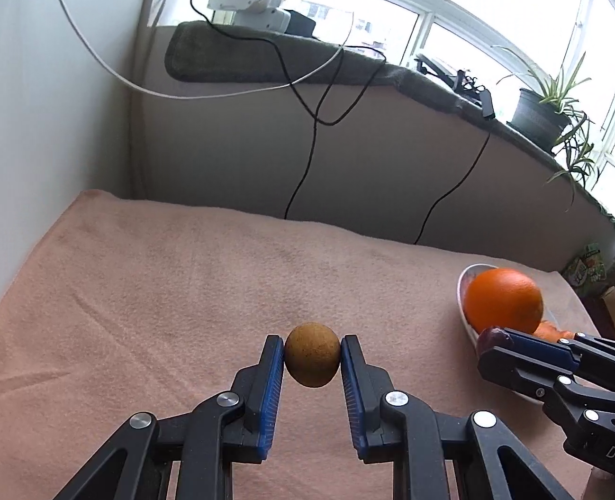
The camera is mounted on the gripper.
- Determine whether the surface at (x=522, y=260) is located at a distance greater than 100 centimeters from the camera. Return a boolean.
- False
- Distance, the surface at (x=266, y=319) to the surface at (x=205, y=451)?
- Around 15.5 centimeters, point to point.
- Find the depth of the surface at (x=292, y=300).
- Depth: 22.9 centimeters.
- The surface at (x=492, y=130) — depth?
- Estimated at 39.3 centimeters.
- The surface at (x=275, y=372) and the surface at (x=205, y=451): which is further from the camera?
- The surface at (x=275, y=372) is further.
